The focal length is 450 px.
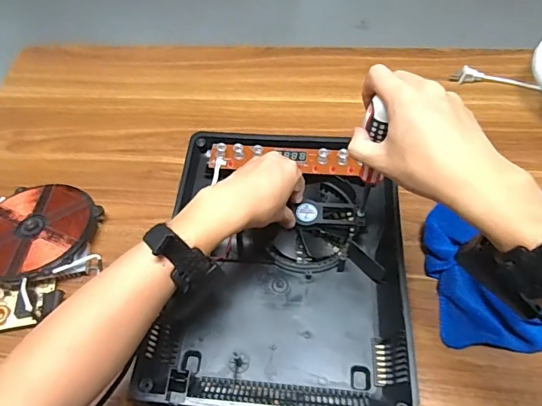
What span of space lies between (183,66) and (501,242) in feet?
1.976

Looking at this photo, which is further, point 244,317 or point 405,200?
point 405,200

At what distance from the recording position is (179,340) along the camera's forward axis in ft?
1.636

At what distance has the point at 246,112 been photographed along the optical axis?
2.308 ft

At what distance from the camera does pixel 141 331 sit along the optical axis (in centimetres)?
36.8

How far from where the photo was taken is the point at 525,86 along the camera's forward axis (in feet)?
2.325

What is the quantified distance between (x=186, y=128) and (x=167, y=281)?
36.6 centimetres

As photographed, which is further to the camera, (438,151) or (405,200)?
(405,200)

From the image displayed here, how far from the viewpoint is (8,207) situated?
0.598 metres

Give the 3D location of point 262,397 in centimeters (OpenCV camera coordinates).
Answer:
(-0.9, 20.0, 46.6)

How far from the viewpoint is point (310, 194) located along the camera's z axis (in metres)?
0.594

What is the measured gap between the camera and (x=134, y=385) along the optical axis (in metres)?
0.447

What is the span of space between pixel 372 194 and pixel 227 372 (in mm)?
275

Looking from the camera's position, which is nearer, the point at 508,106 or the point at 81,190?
the point at 81,190

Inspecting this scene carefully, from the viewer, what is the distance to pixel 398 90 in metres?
0.359

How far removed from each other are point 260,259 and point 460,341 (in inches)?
9.32

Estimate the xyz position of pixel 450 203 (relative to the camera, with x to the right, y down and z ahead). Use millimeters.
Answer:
(131, 1, 333)

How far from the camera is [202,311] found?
0.519 m

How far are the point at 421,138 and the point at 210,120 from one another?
0.418 m

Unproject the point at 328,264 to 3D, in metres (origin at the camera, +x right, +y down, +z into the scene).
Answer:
(0.069, 0.073, 0.537)

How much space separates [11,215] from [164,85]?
1.019 ft

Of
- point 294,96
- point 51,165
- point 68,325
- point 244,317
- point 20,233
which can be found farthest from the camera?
point 294,96

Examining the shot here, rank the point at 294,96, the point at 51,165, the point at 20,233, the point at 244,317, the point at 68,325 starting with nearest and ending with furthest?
the point at 68,325 → the point at 244,317 → the point at 20,233 → the point at 51,165 → the point at 294,96
